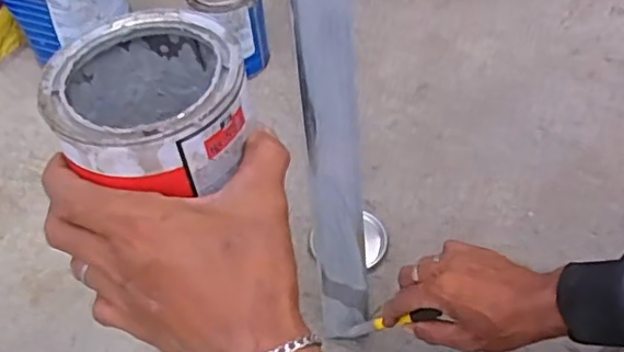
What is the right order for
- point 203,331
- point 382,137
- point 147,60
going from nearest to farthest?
point 203,331, point 147,60, point 382,137

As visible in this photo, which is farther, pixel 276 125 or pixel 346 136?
pixel 276 125

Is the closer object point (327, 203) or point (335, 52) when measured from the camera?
point (335, 52)

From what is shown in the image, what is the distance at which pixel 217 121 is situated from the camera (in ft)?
1.042

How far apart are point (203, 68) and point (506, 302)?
0.968 feet

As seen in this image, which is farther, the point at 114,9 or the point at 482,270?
the point at 114,9

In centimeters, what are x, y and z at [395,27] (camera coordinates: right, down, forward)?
(12.9, -22.7, 102.1)

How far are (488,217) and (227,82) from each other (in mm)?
558

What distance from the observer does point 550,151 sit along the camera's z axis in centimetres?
85.7

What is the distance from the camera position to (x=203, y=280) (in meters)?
0.286

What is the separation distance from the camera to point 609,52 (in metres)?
0.964

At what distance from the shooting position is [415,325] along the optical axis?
0.561m

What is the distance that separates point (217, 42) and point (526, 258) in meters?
0.539

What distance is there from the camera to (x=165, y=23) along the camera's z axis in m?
0.364

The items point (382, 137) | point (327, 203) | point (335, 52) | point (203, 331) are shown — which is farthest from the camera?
point (382, 137)

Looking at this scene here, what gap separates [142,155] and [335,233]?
353 mm

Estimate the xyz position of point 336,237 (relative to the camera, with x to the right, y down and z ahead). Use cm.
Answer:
(2.4, 6.0, 64.0)

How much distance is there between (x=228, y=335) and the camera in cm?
28.2

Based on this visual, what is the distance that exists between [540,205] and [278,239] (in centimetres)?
59.8

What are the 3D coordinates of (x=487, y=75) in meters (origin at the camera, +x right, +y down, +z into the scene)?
(0.251, -0.143, 0.947)

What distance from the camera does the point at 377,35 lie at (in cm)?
101.3

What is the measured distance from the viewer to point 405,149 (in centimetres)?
86.5

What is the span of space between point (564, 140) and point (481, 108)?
0.381 feet
